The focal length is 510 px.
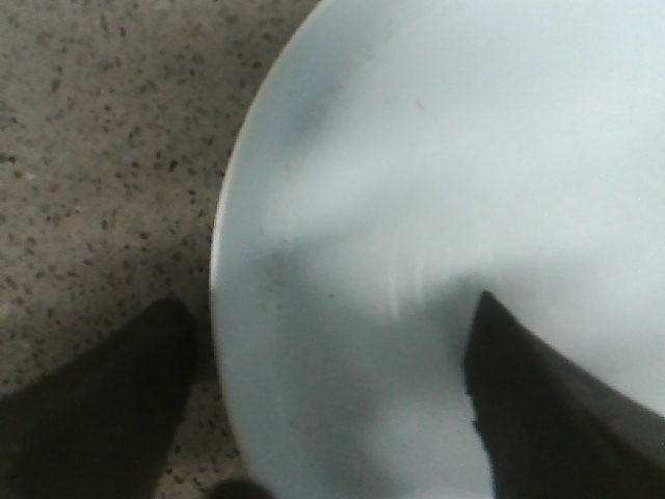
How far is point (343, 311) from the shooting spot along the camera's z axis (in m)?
0.128

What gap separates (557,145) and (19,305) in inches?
5.55

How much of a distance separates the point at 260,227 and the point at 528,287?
0.069 meters

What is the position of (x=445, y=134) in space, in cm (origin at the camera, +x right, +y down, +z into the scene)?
(2.9, -2.4, 13.1)

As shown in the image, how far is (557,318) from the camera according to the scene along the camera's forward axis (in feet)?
0.426

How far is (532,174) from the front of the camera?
0.132 metres

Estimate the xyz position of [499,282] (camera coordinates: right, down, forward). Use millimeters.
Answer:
(42, 14, 130)

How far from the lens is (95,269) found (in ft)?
0.418

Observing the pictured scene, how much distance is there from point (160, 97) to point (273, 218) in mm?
42

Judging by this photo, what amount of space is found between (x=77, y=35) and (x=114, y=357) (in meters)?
0.087

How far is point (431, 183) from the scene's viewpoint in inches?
5.15

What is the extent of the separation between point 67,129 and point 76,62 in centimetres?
1.7

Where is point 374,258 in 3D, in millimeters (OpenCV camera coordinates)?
(10, 8, 129)

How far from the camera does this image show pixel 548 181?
13.2 cm

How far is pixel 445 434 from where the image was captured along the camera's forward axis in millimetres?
127

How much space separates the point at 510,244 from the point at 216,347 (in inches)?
3.06

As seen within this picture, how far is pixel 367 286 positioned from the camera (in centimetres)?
12.9

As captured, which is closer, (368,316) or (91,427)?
(91,427)

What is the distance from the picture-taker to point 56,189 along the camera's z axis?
12.8 centimetres

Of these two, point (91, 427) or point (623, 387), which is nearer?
point (91, 427)

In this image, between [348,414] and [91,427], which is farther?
[348,414]
